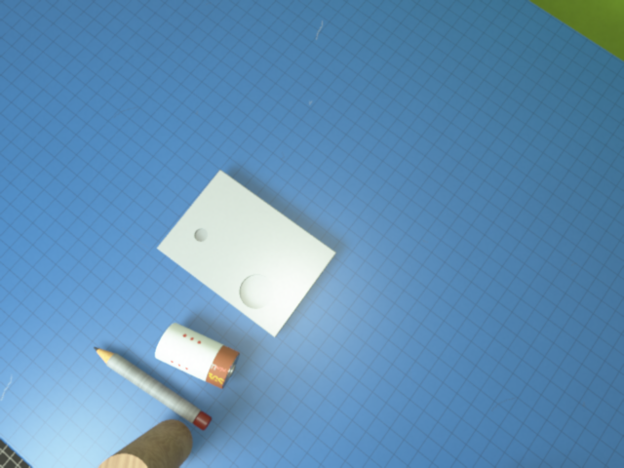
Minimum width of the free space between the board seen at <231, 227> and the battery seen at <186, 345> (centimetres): 2 cm
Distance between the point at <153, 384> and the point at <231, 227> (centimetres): 12 cm
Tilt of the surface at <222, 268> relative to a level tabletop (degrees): 0 deg
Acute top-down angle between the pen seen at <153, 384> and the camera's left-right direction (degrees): 32 deg
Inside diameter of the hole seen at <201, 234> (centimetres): 1 cm
